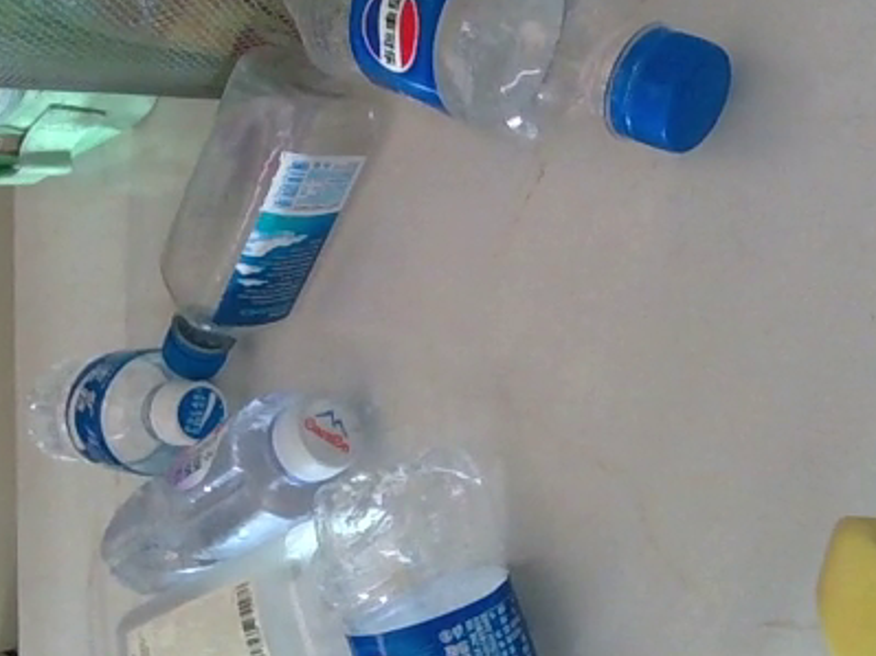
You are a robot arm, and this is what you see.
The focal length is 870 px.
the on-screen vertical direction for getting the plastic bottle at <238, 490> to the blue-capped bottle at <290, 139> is up
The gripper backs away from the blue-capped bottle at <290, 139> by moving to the right.
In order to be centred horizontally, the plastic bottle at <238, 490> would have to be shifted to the right.
